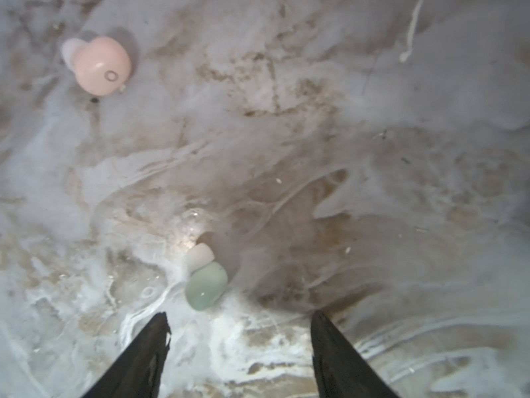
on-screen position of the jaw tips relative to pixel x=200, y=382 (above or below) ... above
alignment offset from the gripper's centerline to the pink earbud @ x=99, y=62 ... left: 5.0 centimeters; up: 9.2 centimeters
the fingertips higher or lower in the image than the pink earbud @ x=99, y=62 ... lower
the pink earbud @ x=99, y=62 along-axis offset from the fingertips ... 3.3 centimeters
